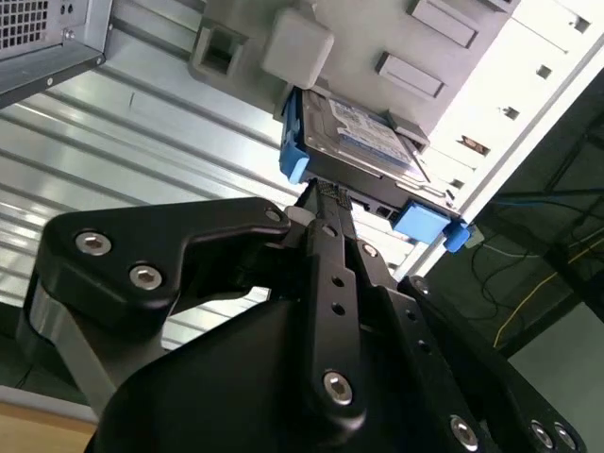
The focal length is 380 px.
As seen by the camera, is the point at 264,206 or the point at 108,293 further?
the point at 264,206

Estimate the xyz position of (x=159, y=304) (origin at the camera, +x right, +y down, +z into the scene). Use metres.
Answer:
(-0.025, 0.014, 0.067)

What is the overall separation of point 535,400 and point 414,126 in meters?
0.272

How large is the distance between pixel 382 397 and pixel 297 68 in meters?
0.153

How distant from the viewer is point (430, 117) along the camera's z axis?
0.332 meters

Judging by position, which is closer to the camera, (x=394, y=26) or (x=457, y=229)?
(x=457, y=229)

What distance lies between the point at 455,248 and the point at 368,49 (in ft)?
0.593

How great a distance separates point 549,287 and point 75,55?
1790 mm

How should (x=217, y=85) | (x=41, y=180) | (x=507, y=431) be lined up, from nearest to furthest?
(x=507, y=431) → (x=217, y=85) → (x=41, y=180)

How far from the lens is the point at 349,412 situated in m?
0.060

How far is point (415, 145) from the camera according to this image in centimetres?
31.2

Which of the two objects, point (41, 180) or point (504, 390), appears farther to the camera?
point (41, 180)

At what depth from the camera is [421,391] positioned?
0.234ft

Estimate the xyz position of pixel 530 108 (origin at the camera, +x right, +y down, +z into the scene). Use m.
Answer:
(0.210, -0.106, 0.338)

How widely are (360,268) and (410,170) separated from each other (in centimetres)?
13.8

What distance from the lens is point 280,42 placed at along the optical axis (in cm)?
17.3

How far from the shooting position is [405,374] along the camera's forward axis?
7.8 centimetres

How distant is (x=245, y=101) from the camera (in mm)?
328

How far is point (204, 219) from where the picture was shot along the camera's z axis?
9.4 cm

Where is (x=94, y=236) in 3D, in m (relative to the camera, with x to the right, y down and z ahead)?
(-0.041, 0.002, 0.073)

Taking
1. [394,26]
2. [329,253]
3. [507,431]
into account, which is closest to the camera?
[507,431]

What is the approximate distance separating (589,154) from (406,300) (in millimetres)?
1446

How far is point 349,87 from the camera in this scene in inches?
12.49
